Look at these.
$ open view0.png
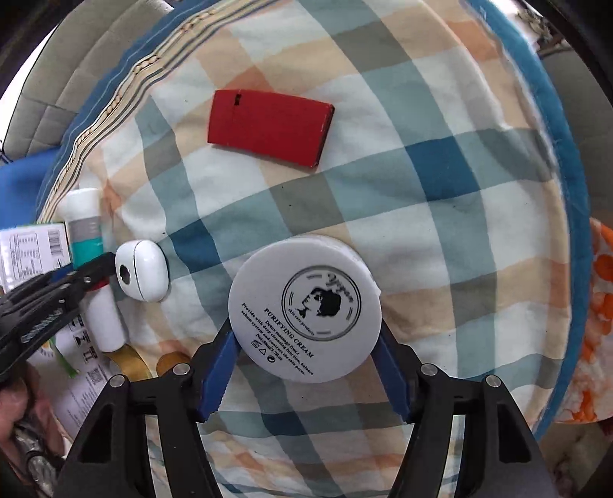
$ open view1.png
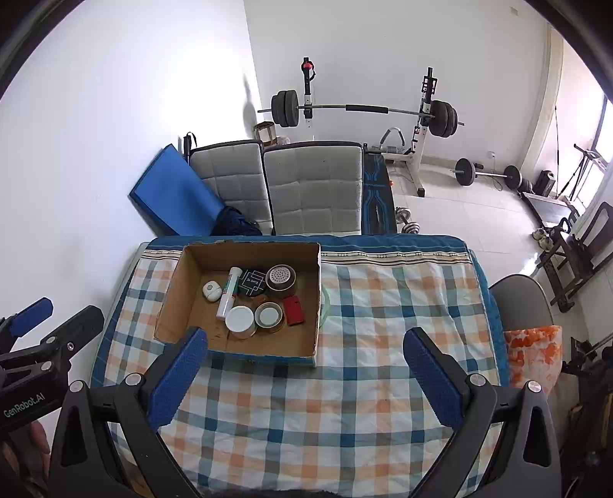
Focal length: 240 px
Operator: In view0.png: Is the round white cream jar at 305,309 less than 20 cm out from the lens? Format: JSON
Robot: {"result": true}
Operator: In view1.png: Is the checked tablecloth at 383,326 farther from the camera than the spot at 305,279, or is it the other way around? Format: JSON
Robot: {"result": "spot at 305,279"}
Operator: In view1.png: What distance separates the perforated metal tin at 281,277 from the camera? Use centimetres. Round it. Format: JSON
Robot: {"result_cm": 53}
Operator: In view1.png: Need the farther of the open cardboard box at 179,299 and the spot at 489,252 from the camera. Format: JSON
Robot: {"result": "spot at 489,252"}
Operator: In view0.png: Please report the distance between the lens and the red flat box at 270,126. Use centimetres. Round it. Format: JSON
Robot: {"result_cm": 11}
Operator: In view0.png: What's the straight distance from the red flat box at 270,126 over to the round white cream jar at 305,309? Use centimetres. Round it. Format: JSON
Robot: {"result_cm": 9}
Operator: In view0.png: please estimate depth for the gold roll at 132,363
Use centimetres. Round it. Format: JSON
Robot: {"result_cm": 16}
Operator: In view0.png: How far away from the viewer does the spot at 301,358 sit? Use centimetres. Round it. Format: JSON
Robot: {"result_cm": 9}
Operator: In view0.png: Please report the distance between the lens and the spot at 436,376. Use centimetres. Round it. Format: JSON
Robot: {"result_cm": 6}
